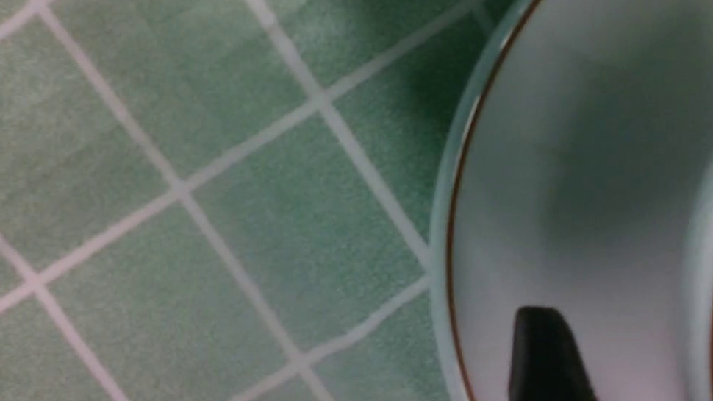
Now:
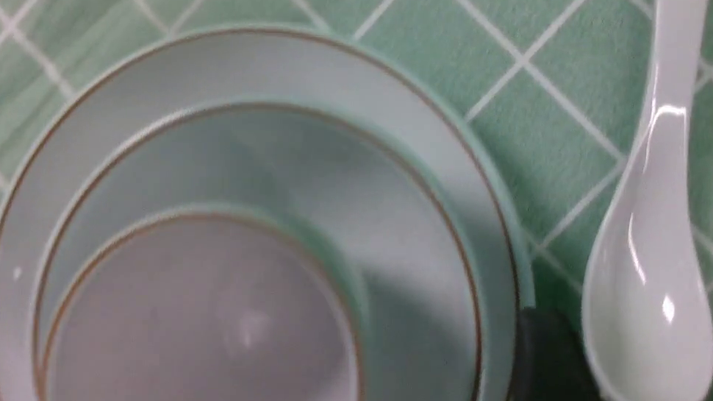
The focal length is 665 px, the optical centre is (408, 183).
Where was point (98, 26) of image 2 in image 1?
out of view
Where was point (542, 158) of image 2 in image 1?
out of view
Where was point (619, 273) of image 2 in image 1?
out of view
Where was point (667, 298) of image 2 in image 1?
out of view
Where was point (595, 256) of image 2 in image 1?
out of view
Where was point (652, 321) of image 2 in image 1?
out of view
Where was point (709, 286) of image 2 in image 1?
out of view
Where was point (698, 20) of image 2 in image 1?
out of view
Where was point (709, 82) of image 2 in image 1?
out of view
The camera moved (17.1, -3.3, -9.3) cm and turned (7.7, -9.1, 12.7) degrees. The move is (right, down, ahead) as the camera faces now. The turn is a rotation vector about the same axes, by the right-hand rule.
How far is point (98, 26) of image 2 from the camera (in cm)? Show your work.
In image 1: out of view, so can't triangulate
Estimated depth ≈ 23.6 cm
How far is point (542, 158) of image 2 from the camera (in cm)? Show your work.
In image 1: out of view, so can't triangulate
Estimated depth ≈ 22.3 cm
